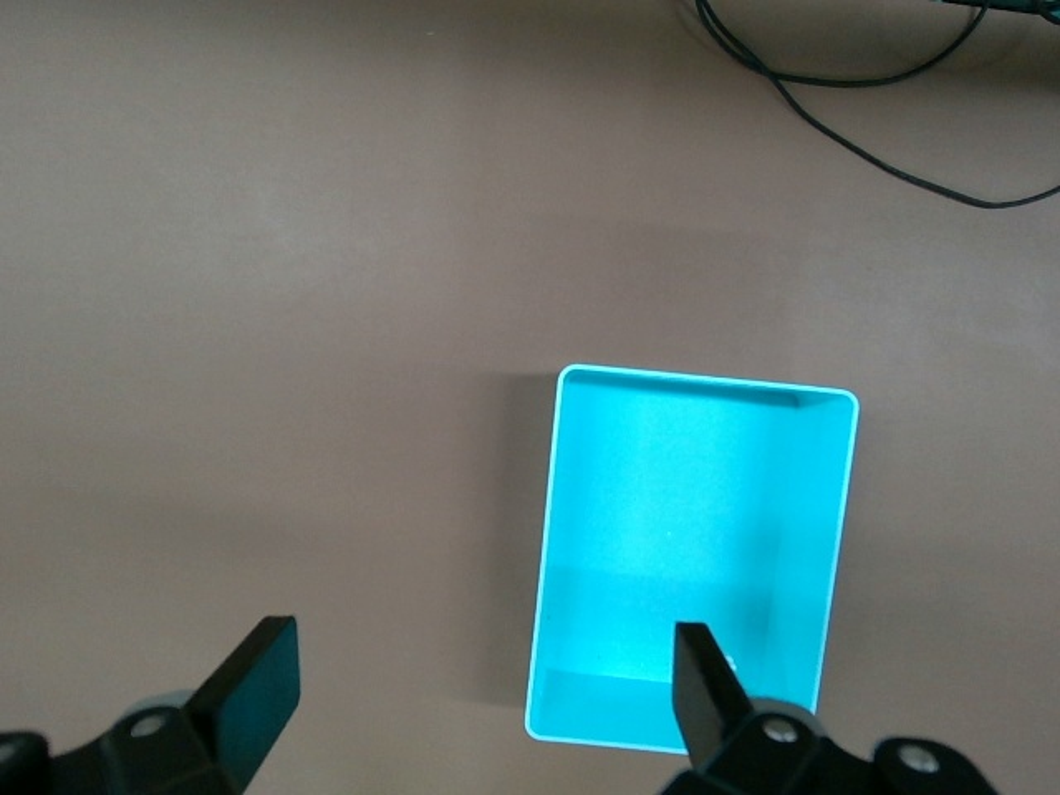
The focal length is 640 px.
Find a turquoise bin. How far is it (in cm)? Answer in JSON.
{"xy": [698, 487], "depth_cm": 61.4}
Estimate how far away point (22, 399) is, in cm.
62.9
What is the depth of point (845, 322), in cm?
59.6
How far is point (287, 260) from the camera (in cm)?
60.8
